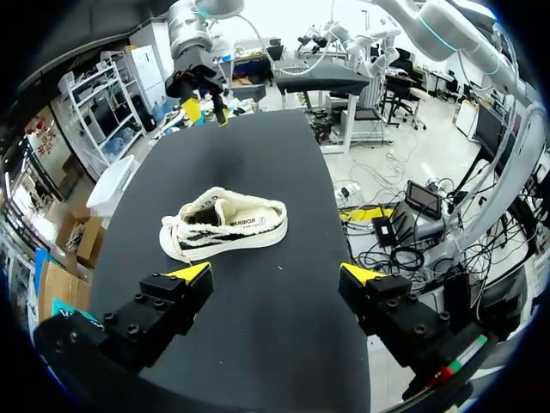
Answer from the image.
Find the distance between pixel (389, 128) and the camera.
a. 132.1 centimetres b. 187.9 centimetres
b
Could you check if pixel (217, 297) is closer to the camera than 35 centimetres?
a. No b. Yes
b
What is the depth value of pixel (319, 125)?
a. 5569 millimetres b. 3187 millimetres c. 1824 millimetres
c
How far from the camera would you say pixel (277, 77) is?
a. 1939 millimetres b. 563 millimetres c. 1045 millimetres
c
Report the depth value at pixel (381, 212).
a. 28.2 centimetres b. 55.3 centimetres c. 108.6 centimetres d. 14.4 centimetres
c
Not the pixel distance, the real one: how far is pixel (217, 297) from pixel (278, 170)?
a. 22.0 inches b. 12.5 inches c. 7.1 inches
b
